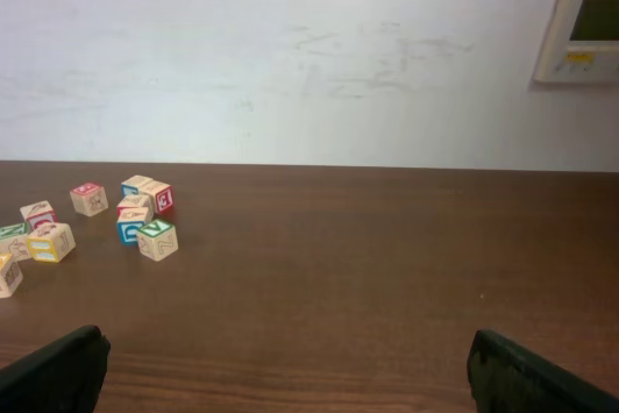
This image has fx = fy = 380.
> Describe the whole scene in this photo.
Several small, light wooden blocks with colored, letter-style markings sit in loose groups on the left side of a dark brown table. The rest of the table is mostly bare, with a pale wall behind it and part of a light-colored device with a dark screen at the upper right. Two dark gripper fingers reach in from the lower corners.
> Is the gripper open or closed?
It is open.
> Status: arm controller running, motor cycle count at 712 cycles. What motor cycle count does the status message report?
The status message reports a motor cycle count of 712 cycles.
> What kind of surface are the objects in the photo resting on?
They are resting on a dark brown tabletop that looks like wood.
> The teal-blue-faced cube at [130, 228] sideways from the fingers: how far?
With respect to the gripper tips, the lateral displacement of the teal-blue-faced cube at [130, 228] is 17.4 cm to the left.
